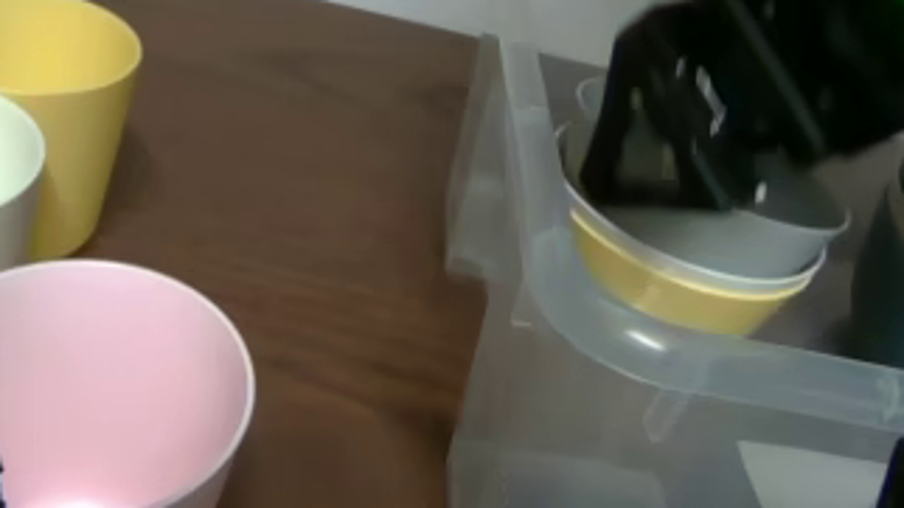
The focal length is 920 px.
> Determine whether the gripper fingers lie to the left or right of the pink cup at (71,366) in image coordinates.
Right
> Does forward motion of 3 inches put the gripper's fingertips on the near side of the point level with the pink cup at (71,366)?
Yep
